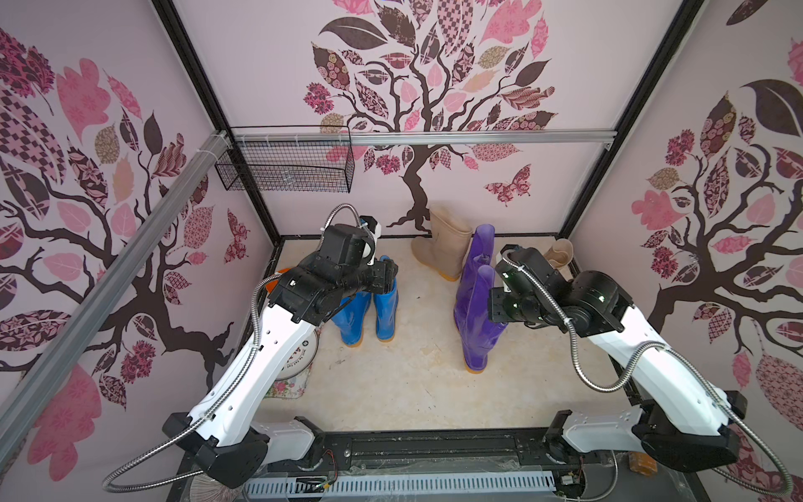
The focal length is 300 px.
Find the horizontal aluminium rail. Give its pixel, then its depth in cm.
(268, 139), 91.9 cm
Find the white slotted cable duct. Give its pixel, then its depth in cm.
(261, 489), 70.8 cm
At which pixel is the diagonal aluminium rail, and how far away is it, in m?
(186, 186), 0.725 m
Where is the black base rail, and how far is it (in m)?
(497, 449), 0.768 m
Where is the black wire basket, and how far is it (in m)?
(282, 168), 1.236 m
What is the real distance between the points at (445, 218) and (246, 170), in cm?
67.0
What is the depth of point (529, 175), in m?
1.088
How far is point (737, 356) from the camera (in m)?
0.626
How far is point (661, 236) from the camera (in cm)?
80.6
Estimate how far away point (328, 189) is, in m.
0.898
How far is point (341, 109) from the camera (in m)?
0.886
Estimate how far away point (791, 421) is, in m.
0.541
